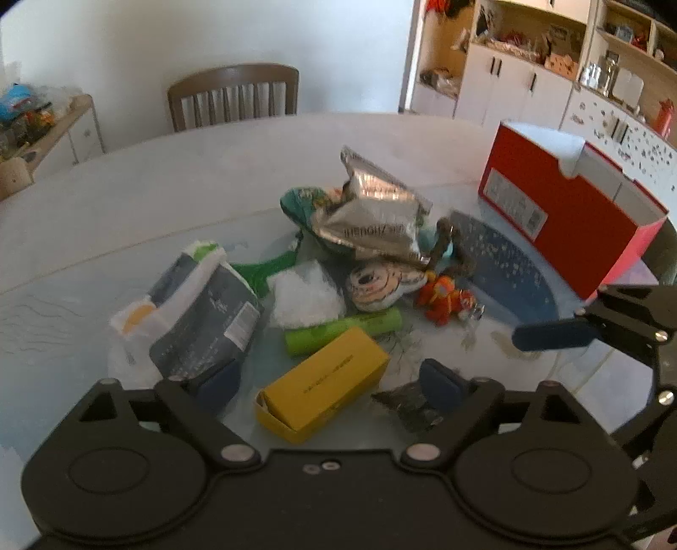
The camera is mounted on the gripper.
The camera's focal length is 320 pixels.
Measure the straight-line distance from the surface at (563, 223) to the surface at (92, 369). Round it. Use a full sentence. Answer: The straight-line distance between the surface at (563, 223) and the surface at (92, 369) is 46 centimetres.
the surface at (563, 223) further from lens than the surface at (92, 369) Answer: yes
the depth at the surface at (500, 520)? Round it. Use a full sentence. Answer: Along the camera's viewing axis, the surface at (500, 520) is 3 centimetres out.
How far are the surface at (436, 103) and the surface at (273, 287) from each other? Round it. Use a full sentence. Answer: Going straight from the surface at (436, 103) to the surface at (273, 287) covers 300 centimetres.
Need the farther of the surface at (147, 226) and the surface at (436, 103) from the camera. Use a full sentence. Answer: Depth comparison of the surface at (147, 226) and the surface at (436, 103): the farther is the surface at (436, 103).
i need the depth for the surface at (273, 287)
Round it. Use a full sentence. Answer: The picture puts the surface at (273, 287) at a depth of 21 centimetres.
does the surface at (401, 218) exceed 9 centimetres in distance from the camera Answer: yes
